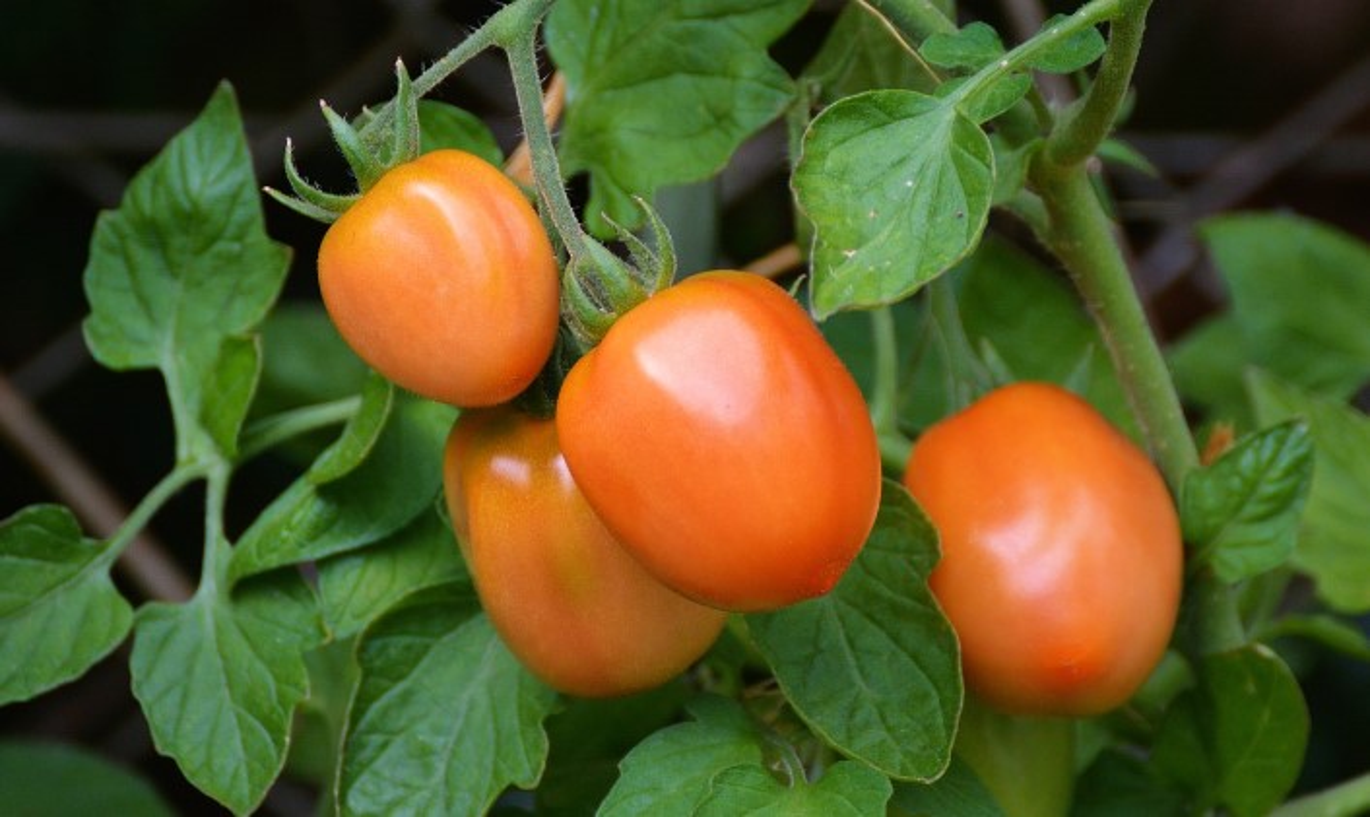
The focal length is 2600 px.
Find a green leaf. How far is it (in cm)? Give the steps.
Location: (187, 276)
Edges: (183, 458), (222, 86)
Size in pixels = sqrt((222 - 183)^2 + (458 - 86)^2) = 374 px
Actual size ≈ 8.2 cm
Distance = focal length * actual size / size in pixels = 2600 * 8.2 / 374 = 57.0 cm
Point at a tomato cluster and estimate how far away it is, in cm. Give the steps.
Location: (732, 466)
Edges: (325, 297), (1169, 623)
Size in pixels = sqrt((1169 - 325)^2 + (623 - 297)^2) = 905 px
Actual size ≈ 15.5 cm
Distance = focal length * actual size / size in pixels = 2600 * 15.5 / 905 = 44.5 cm
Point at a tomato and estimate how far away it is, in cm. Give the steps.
Location: (724, 443)
Edges: (635, 307), (825, 590)
Size in pixels = sqrt((825 - 635)^2 + (590 - 307)^2) = 341 px
Actual size ≈ 5.6 cm
Distance = focal length * actual size / size in pixels = 2600 * 5.6 / 341 = 42.7 cm
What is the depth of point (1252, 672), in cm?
52.3
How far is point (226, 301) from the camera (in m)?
0.57
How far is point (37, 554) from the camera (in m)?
0.55
